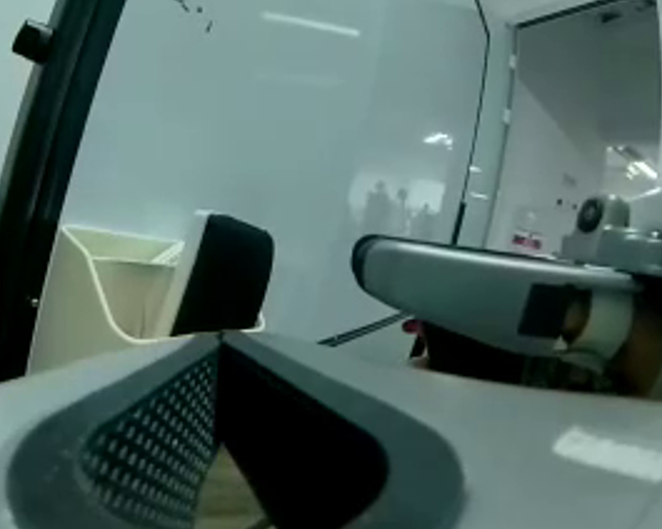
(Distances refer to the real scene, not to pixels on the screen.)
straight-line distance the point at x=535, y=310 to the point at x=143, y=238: 24.6 cm.
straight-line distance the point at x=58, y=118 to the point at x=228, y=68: 15.5 cm.
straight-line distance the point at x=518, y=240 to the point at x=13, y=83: 289.5 cm.
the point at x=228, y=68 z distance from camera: 27.5 cm.
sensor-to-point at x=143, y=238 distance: 26.1 cm.
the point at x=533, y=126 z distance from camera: 224.3 cm.
